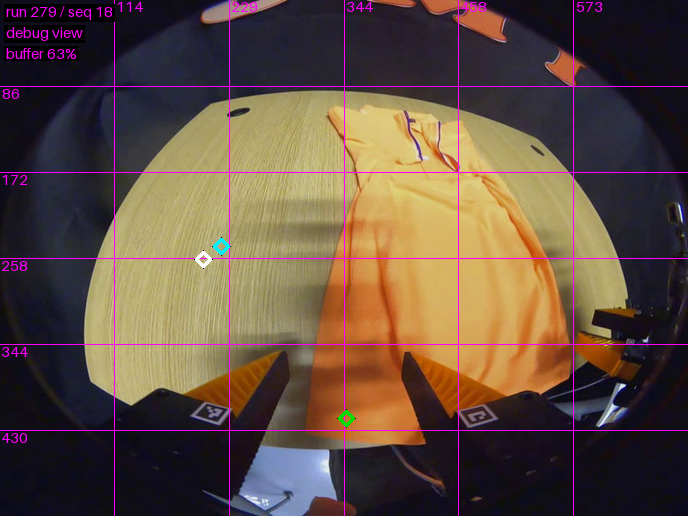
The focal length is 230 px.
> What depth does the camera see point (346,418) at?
about 5.8 in
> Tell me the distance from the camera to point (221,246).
about 8.8 in
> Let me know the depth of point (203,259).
about 8.4 in
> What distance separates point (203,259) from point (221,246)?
about 1.0 in
